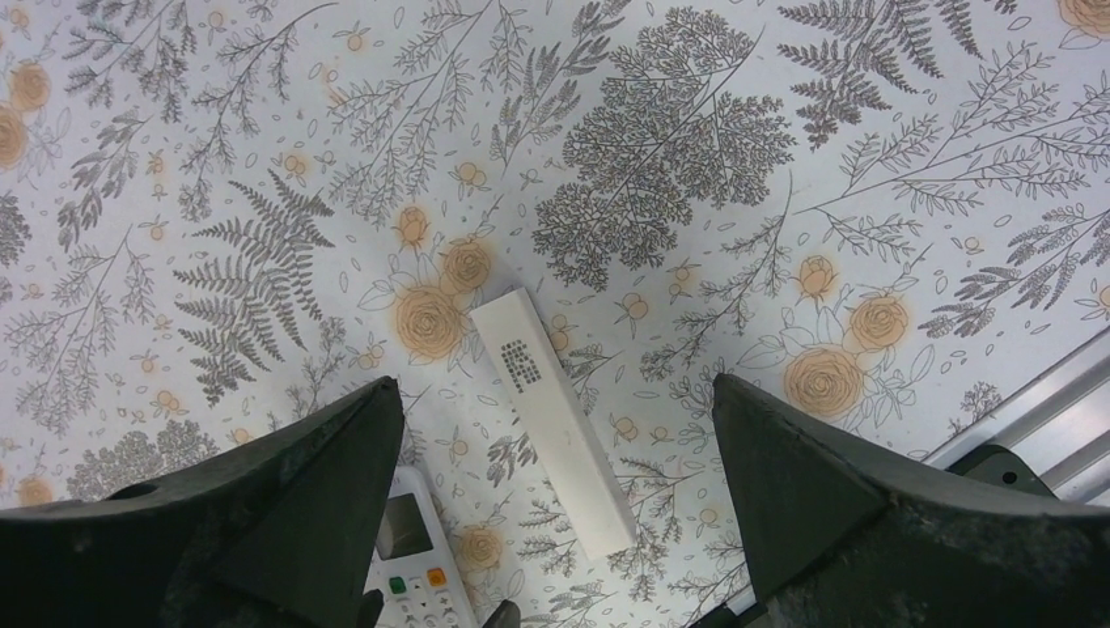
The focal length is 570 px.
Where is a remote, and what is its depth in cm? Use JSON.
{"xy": [507, 321], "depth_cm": 29.6}
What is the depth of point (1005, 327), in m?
0.278
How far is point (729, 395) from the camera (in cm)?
13.6
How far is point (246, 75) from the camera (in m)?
0.330
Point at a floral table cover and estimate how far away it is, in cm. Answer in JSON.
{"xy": [780, 189], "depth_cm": 28.8}
